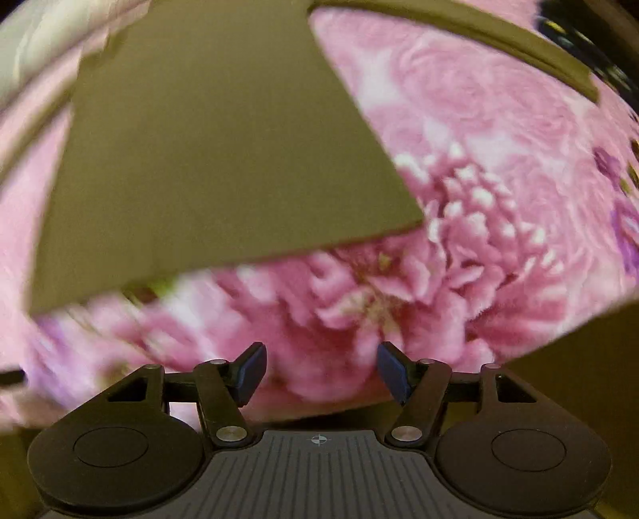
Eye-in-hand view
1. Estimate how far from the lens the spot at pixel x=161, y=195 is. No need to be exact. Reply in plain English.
From where the picture was taken, the spot at pixel x=161, y=195 is about 22 centimetres away.
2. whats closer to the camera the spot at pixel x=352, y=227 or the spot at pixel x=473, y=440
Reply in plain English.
Between the spot at pixel x=352, y=227 and the spot at pixel x=473, y=440, the lens is nearest to the spot at pixel x=473, y=440.
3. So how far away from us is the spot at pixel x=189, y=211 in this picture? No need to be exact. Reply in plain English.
The depth of the spot at pixel x=189, y=211 is 22 centimetres.
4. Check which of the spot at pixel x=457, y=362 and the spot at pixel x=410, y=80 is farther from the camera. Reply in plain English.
Between the spot at pixel x=457, y=362 and the spot at pixel x=410, y=80, the greater distance from the camera belongs to the spot at pixel x=410, y=80.
